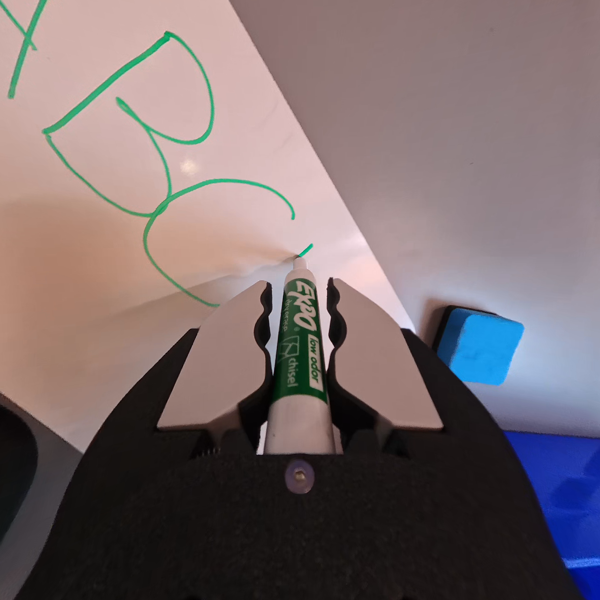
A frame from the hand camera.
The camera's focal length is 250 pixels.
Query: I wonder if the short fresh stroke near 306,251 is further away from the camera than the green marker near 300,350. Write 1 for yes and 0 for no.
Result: 1
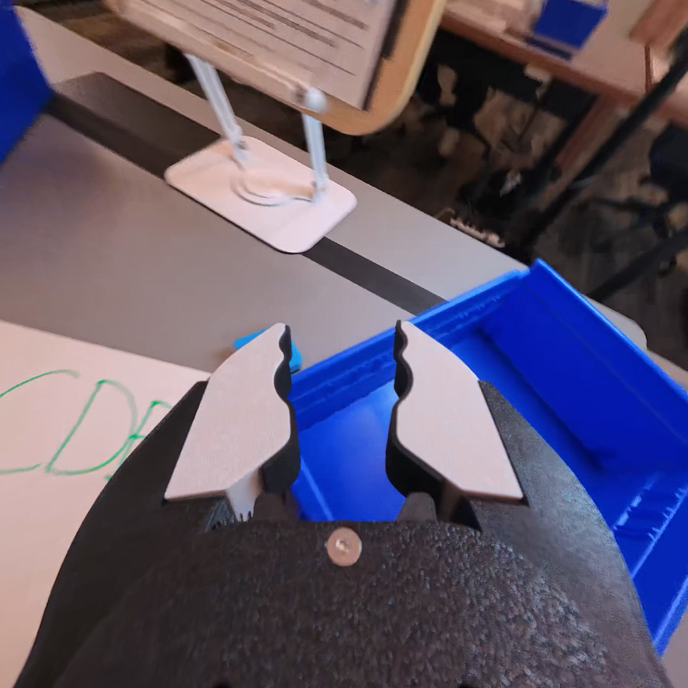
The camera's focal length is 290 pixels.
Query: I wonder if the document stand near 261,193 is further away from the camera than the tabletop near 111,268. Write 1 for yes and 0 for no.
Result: 1
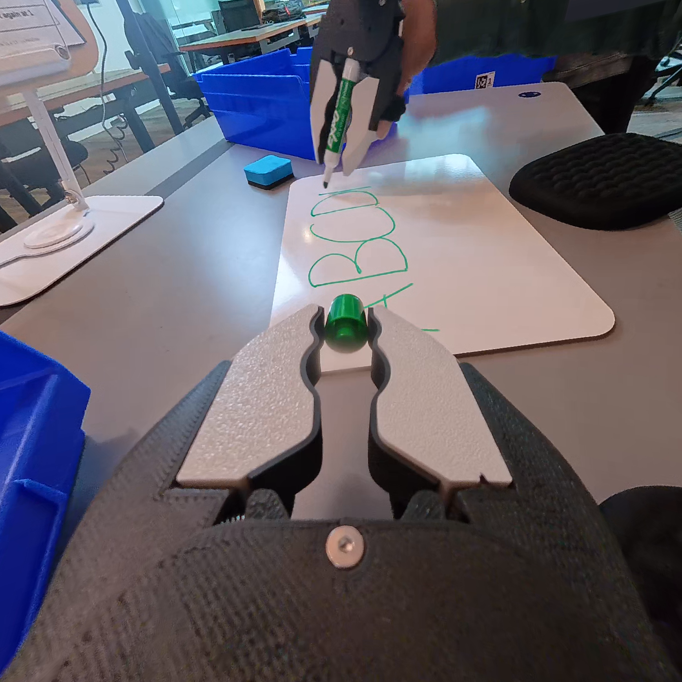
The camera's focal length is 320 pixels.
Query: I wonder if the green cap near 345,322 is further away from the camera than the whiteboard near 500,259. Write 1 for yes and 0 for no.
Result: 0
